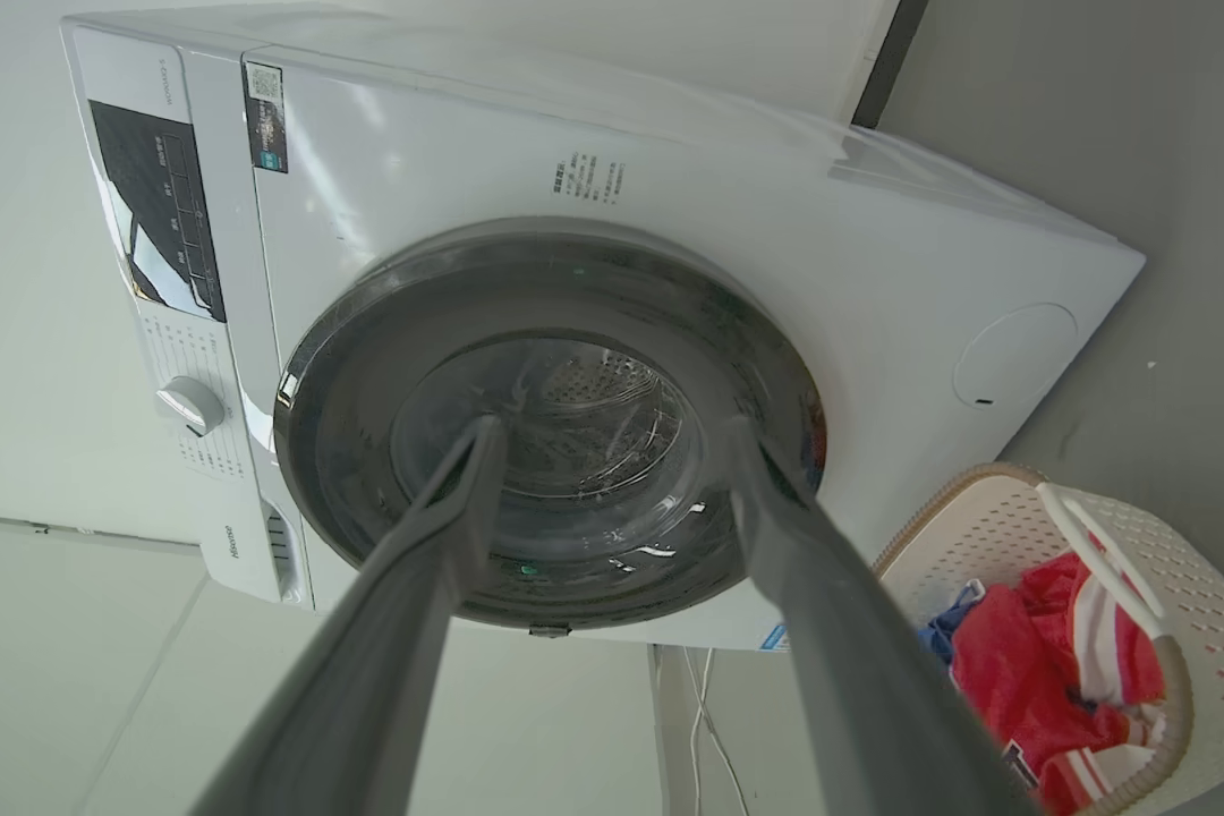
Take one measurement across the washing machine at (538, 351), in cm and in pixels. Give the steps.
Physical size ≈ 81.2 cm
Opposite edges: (120, 268), (1003, 445)
Size in the image = sqrt((1003 - 120)^2 + (445 - 268)^2) = 901 px
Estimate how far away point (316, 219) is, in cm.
39.8
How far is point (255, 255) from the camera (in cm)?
41.6
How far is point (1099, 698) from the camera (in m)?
0.422
